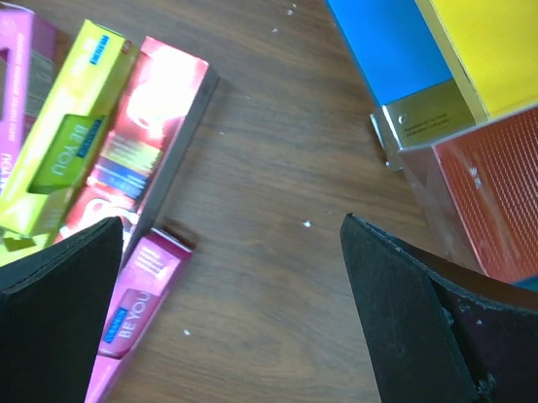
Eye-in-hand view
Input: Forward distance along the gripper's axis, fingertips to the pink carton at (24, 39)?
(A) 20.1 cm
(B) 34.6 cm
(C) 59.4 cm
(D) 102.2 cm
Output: A
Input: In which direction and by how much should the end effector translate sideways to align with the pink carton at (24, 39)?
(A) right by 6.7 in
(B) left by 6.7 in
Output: B
